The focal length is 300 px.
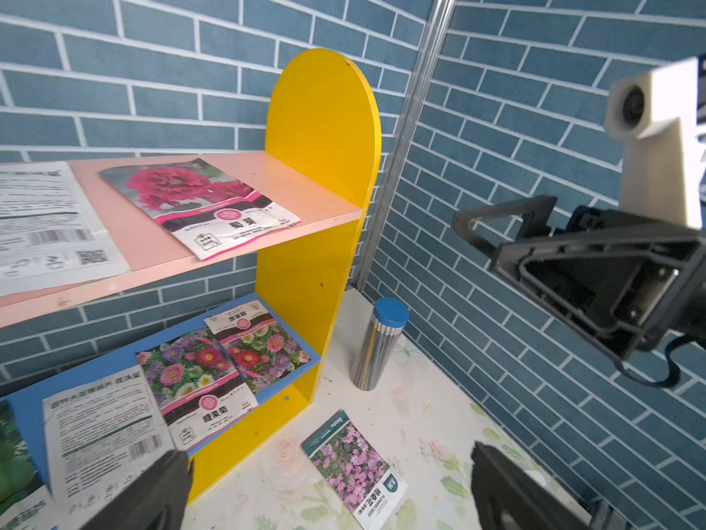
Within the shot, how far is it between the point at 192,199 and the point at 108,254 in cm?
10.1

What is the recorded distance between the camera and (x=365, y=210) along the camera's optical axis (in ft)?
1.268

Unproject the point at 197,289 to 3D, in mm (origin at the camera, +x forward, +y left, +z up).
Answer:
(610, 336, -50)

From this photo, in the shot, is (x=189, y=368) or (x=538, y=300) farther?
(x=189, y=368)

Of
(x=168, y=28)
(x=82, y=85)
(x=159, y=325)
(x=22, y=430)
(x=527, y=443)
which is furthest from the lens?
(x=527, y=443)

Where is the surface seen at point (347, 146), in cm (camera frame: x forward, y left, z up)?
(36.5, 0.9, 13.1)

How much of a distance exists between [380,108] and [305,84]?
35.7 cm

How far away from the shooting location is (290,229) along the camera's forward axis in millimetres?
290

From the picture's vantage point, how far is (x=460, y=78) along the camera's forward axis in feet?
2.177

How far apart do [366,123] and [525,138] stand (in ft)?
1.324

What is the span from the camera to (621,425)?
0.575 meters

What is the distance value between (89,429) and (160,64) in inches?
17.51

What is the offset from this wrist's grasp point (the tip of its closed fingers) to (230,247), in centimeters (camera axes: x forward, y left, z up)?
(14.4, 9.3, 6.9)

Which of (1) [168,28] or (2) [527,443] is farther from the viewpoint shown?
(2) [527,443]

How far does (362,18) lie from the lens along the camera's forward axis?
1.831 ft

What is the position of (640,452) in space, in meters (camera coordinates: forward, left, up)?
(0.563, -0.517, -0.319)

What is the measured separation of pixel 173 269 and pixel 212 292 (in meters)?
0.470

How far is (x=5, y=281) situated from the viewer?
149mm

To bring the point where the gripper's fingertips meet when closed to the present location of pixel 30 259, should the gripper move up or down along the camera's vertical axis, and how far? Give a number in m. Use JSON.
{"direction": "up", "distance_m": 0.060}

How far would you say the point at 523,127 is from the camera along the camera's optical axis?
1.958 feet

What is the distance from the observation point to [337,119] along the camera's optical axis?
364 mm

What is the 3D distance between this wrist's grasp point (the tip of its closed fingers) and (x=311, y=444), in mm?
505

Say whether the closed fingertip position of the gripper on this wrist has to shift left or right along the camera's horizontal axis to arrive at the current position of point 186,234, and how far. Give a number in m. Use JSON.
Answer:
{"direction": "left", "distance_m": 0.127}

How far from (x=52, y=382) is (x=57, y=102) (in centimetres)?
33.0

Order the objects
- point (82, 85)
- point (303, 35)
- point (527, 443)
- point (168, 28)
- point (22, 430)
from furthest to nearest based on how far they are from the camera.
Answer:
1. point (527, 443)
2. point (303, 35)
3. point (168, 28)
4. point (82, 85)
5. point (22, 430)

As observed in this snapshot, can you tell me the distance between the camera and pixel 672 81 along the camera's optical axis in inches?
6.62

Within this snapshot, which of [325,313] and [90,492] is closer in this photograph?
[90,492]
